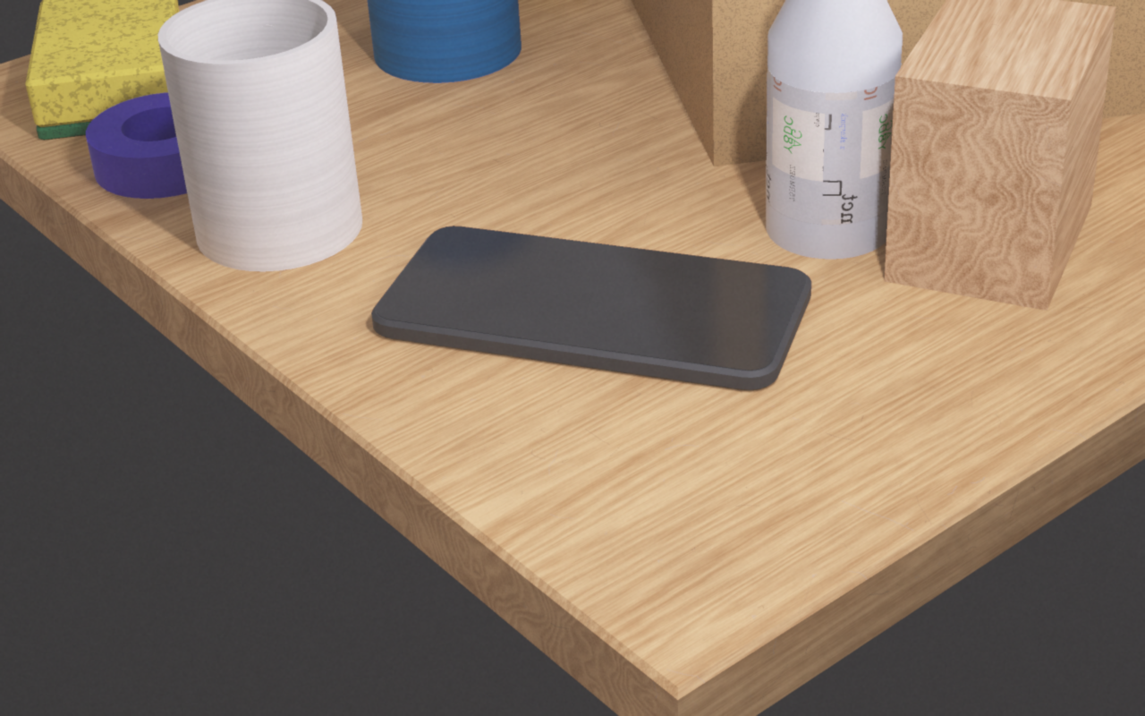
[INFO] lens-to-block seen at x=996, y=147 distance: 627 mm
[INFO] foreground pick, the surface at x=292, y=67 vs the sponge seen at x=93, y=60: the surface at x=292, y=67
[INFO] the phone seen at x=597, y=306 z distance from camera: 656 mm
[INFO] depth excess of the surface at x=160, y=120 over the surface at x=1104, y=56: 125 mm
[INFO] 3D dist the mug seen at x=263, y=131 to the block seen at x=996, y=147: 263 mm
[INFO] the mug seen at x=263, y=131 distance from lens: 671 mm
